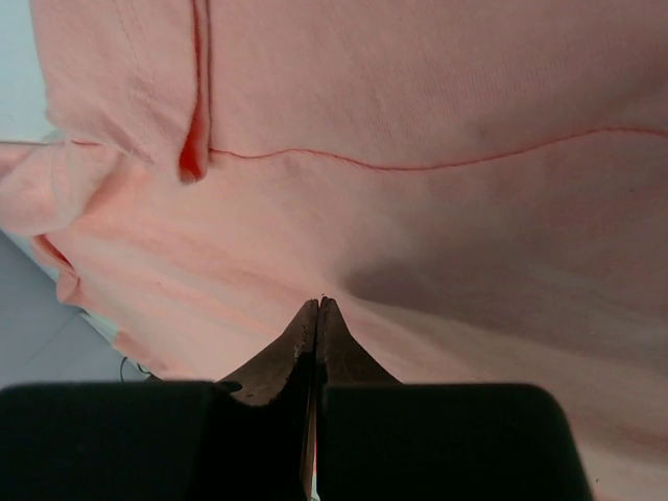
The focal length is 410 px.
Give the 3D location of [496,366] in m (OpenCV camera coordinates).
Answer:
(0.055, 0.039, 0.141)

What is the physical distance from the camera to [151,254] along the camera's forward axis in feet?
0.866

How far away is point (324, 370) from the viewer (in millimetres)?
84

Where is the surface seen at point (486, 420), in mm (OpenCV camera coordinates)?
(12, 13, 32)

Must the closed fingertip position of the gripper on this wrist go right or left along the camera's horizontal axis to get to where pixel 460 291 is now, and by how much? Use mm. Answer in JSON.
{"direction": "right", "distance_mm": 43}

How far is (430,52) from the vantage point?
0.265ft

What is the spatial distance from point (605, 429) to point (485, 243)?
8.0cm

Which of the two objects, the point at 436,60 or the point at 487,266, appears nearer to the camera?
the point at 436,60

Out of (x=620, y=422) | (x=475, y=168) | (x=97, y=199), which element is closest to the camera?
(x=475, y=168)

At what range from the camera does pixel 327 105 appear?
104 mm

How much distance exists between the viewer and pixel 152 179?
0.636 feet

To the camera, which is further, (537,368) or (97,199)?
(97,199)

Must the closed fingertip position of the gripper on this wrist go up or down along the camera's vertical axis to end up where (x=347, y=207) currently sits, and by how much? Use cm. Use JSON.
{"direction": "up", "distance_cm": 3.3}

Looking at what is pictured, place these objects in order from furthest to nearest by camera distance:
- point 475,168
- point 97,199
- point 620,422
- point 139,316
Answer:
point 139,316
point 97,199
point 620,422
point 475,168

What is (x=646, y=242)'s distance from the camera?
0.082 m

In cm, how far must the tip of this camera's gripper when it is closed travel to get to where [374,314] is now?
2.4

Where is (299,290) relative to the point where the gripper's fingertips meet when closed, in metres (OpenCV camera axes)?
(-0.011, -0.003, 0.036)

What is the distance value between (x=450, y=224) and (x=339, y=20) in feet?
0.182

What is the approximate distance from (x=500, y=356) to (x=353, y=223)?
65mm

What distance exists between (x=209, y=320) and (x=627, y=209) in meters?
0.267

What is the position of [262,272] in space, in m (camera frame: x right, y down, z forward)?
(-0.035, 0.009, 0.195)

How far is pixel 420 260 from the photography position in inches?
4.90

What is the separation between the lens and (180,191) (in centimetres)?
18.6

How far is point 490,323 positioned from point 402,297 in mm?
30

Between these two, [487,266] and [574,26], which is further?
[487,266]

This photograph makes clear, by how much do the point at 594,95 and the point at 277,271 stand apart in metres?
0.139

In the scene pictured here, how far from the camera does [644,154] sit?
7.2 centimetres
